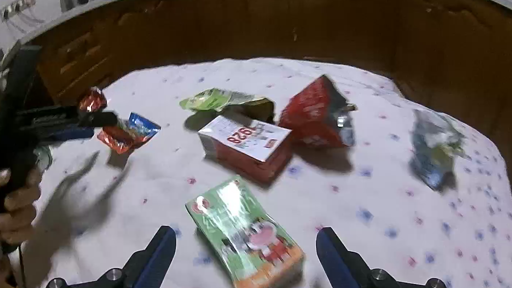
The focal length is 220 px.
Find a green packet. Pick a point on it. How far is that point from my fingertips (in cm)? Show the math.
Where the fingertips would meet: at (246, 232), depth ≈ 12.9 cm
Green packet: at (260, 257), depth ≈ 13.0 cm
Forward = object depth − fingertip depth = 13.0 − 12.9 = 0.1 cm
Right of the fingertips ≈ 0.9 cm
Down from the fingertips ≈ 1.7 cm
Total distance = √(forward² + right² + down²) = √(0.1² + 0.9² + 1.7²) = 1.9 cm
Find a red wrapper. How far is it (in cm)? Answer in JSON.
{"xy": [317, 117], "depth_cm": 18.1}
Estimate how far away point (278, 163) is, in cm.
20.6
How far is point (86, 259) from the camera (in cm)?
16.7
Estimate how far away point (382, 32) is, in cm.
100.9
